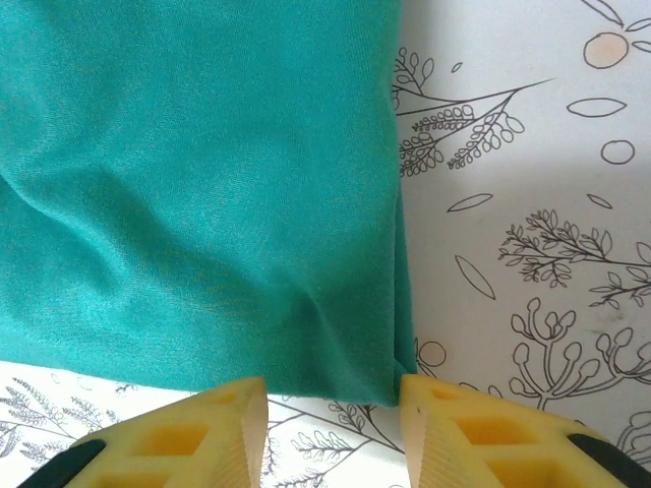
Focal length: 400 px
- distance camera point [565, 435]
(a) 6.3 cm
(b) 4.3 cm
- a
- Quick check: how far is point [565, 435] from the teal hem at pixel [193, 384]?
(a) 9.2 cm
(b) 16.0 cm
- a
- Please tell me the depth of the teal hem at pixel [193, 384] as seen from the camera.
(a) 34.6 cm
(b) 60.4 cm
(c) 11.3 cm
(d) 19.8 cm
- c
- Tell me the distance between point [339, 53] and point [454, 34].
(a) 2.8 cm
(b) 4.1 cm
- a
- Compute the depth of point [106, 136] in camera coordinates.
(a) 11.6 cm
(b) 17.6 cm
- a
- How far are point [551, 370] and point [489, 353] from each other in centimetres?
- 1.4 cm
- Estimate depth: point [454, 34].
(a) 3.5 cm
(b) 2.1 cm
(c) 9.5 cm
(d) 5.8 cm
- c
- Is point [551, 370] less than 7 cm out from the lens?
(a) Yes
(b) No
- b
